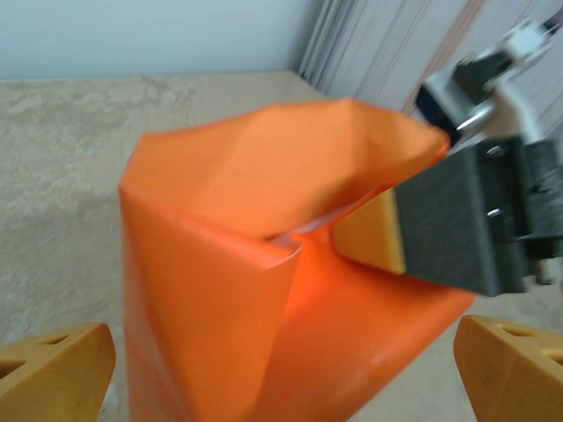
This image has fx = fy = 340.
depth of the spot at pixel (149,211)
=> about 3 inches
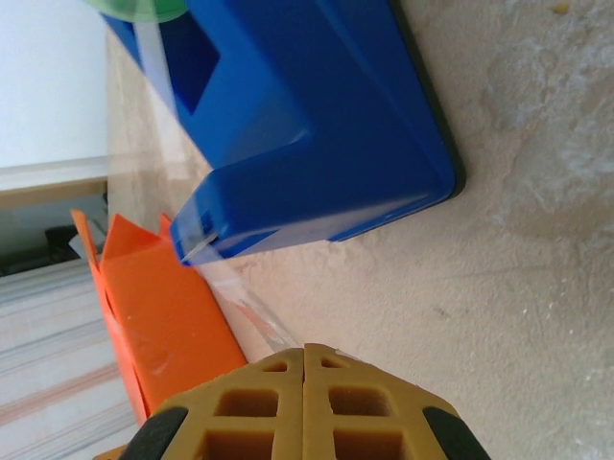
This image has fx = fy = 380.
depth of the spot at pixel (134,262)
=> about 12 inches
